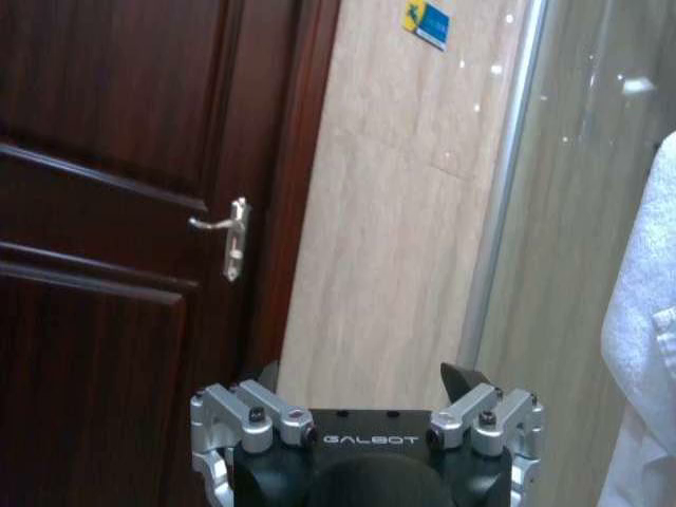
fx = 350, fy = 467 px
What distance separates the point at (372,126) from the camera (centimetres)? No need to be exact. Answer: 86 cm
What depth would a depth sensor at the camera report for the point at (423,92) (centimetres)? No need to be exact. Answer: 91 cm
Estimate how far from the lens the point at (459,230) is. Measure in centimetres. No need to be exact. Answer: 99 cm
